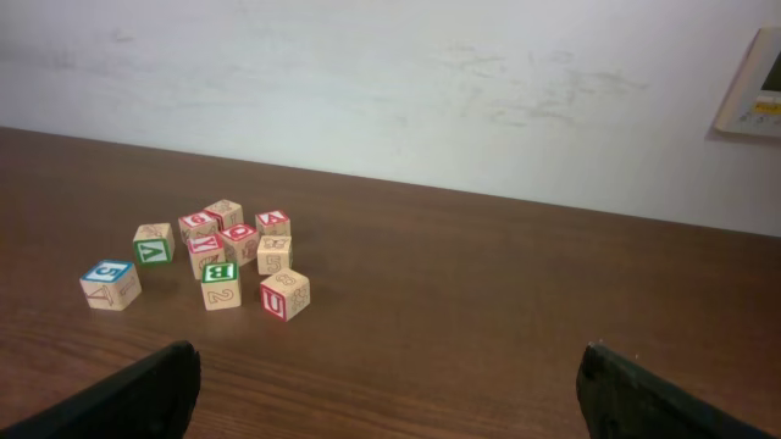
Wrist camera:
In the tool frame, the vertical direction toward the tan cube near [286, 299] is down.
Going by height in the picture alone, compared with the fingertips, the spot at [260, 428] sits lower.
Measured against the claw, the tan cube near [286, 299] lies left.
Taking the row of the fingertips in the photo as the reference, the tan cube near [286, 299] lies above it.
